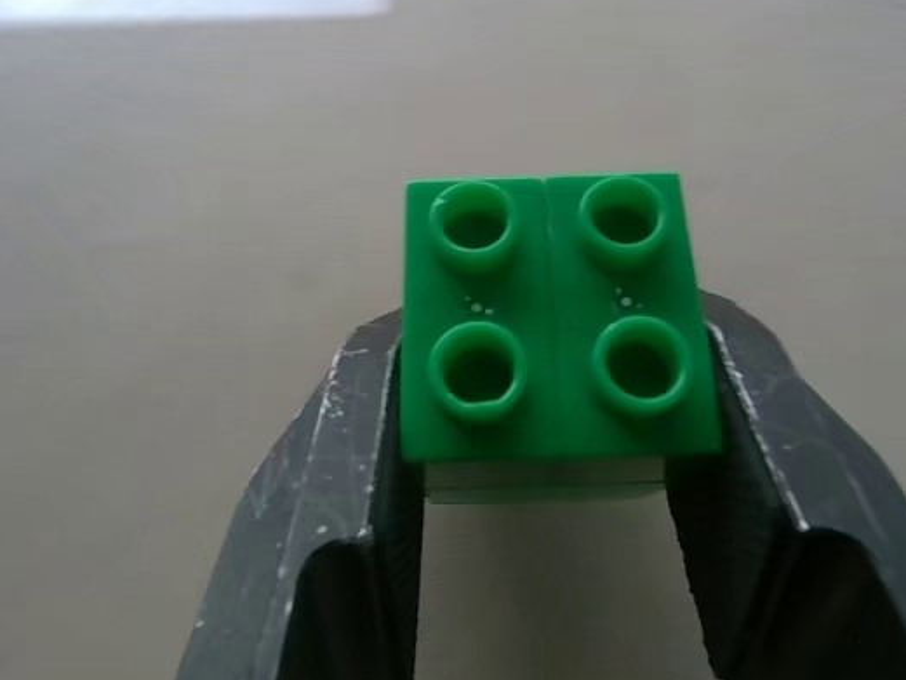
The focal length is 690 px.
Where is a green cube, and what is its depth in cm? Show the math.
Position in the image: (559, 376)
Edges: (403, 343), (705, 331)
Size in the image = √((705 - 403)² + (343 - 331)²) = 302 px
Real size ≈ 3.1 cm
Depth = focal length × real size / size in the image = 690 × 3.1 / 302 = 7.1 cm
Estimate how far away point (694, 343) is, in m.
0.069
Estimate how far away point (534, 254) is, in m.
0.073
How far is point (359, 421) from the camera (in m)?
0.065
